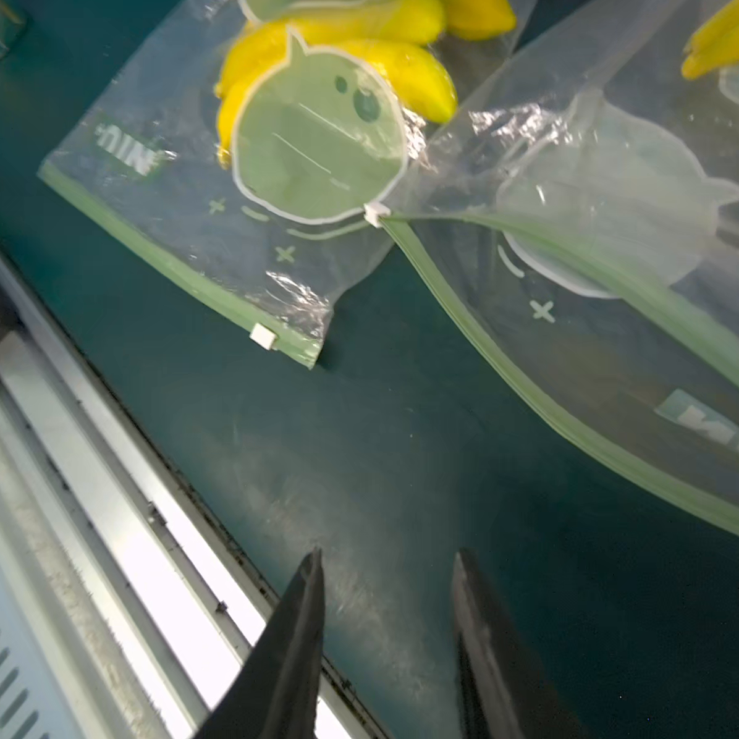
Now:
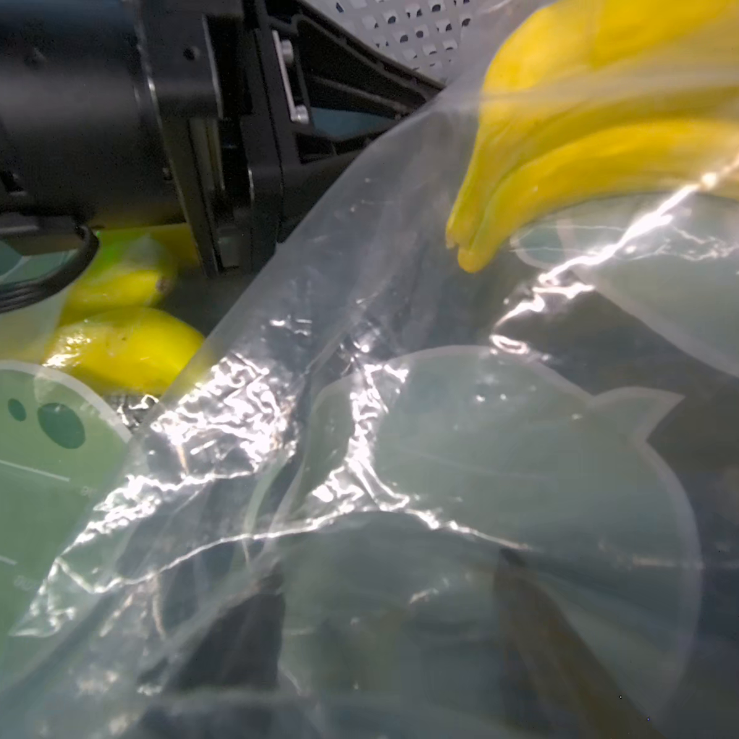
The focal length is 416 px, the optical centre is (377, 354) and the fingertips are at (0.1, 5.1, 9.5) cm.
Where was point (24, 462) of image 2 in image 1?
[331, 119]
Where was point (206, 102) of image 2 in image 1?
out of view
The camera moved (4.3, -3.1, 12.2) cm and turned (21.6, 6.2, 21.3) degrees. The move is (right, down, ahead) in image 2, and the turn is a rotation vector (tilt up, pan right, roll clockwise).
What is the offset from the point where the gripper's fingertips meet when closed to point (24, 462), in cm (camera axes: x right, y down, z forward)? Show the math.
Same point in image 1: (331, 119)
Lens distortion: small
Corrected for the turn = (331, 119) rotated by (-21.6, -6.2, -21.3) degrees = (245, 327)
Disparity in x = 245 - 24 = 221 px
Pixels from centre = 245 - 377 = -132 px
Depth = (focal length × move right - pixels from centre × move ahead) / disparity = (416 × 4.3 - (-132) × 12.2) / 221 = (1788.8 - (-1610.4)) / 221 = 3399.2 / 221 = 15.4 cm
Right of the camera ≈ -13.1 cm
Down from the camera ≈ 3.8 cm
Offset = (right, down, depth) - fingertips = (-13.1, 3.8, 15.4) - (0.1, 5.1, 9.5) = (-13.2, -1.3, 5.9) cm
Would the fingertips close on that exact spot? no
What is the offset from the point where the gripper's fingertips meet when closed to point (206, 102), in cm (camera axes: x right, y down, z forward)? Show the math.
Same point in image 1: out of view, so can't triangulate
Depth by eye ≈ 9.8 cm
Right of the camera ≈ -4.0 cm
Down from the camera ≈ -5.5 cm
Offset = (right, down, depth) - fingertips = (-4.0, -5.5, 9.8) - (0.1, 5.1, 9.5) = (-4.1, -10.6, 0.3) cm
Would the fingertips close on that exact spot? no
